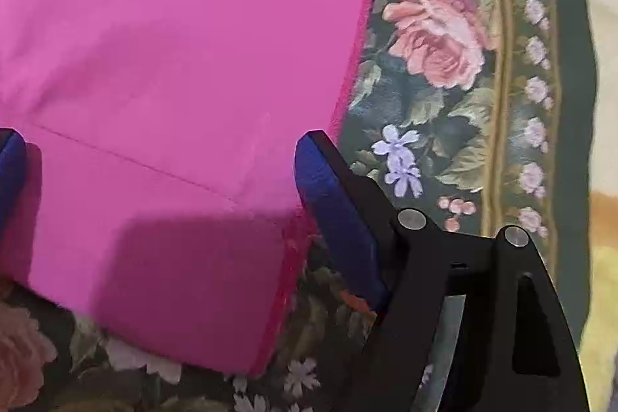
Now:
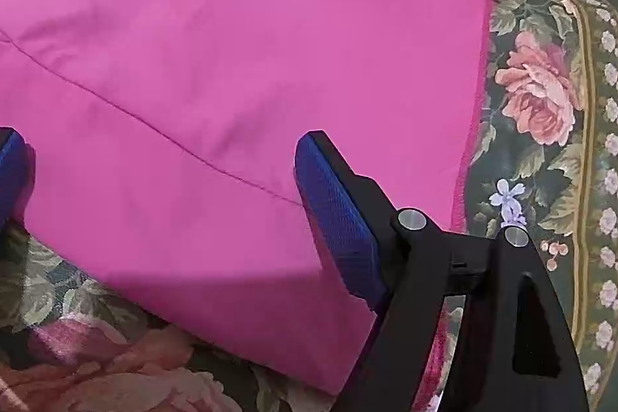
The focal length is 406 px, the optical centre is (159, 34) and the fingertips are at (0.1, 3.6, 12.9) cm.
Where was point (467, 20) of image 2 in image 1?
out of view
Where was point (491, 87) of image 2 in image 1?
[376, 23]
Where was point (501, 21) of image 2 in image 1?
out of view
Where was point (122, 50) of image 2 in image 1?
out of view
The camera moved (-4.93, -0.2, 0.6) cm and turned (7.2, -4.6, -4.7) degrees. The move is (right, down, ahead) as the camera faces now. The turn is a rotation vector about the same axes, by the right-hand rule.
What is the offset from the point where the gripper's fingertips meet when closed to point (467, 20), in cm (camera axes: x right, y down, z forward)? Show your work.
In image 1: out of view, so can't triangulate
Depth ≈ 15.0 cm
Right of the camera ≈ 14.5 cm
Down from the camera ≈ -0.6 cm
From the fingertips = (right, down, depth) - fingertips = (14.5, -0.6, 15.0) - (0.1, 3.6, 12.9) = (14.4, -4.2, 2.1) cm
Between the fingers? no
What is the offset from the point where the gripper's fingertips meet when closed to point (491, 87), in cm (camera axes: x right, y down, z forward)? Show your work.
In image 1: (376, 23)
Lens distortion: too large to triangulate
Depth ≈ 13.9 cm
Right of the camera ≈ 15.3 cm
Down from the camera ≈ 2.5 cm
From the fingertips = (right, down, depth) - fingertips = (15.3, 2.5, 13.9) - (0.1, 3.6, 12.9) = (15.2, -1.1, 1.0) cm
Between the fingers? no
